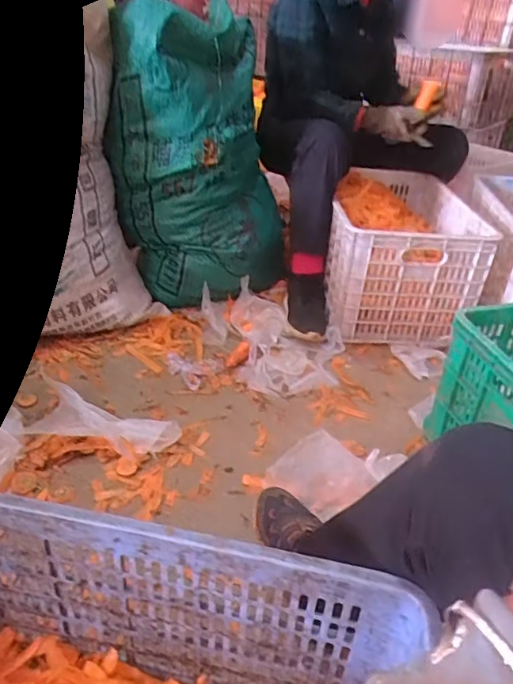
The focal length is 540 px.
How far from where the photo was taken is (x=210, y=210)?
1.244 metres

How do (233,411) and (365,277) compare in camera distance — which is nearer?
(233,411)

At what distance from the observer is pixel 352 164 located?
5.047ft

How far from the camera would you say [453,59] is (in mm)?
2075

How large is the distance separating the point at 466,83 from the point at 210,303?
5.186ft

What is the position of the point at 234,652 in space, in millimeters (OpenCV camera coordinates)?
(-23, 330, 573)

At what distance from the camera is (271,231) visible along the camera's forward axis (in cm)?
140.1

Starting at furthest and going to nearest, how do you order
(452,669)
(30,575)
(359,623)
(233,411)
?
(233,411) → (30,575) → (359,623) → (452,669)

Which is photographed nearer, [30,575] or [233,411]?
[30,575]

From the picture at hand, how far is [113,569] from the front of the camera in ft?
1.755

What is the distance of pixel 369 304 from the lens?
1.214 meters

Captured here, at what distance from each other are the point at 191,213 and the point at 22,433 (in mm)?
598

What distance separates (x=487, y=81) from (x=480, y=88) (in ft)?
0.124

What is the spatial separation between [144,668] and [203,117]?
973 millimetres

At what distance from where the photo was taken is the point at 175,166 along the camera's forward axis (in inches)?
45.93

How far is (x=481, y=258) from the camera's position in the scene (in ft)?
3.812

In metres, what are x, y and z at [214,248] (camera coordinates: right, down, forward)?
(-0.098, -0.217, 1.260)

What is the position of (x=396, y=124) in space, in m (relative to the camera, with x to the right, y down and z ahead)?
(0.362, -0.562, 1.395)

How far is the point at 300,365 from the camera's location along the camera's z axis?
1170mm

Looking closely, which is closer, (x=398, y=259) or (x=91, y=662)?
(x=91, y=662)

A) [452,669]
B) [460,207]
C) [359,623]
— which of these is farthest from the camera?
[460,207]

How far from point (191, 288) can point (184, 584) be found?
0.864 metres

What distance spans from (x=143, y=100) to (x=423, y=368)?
80.8 centimetres
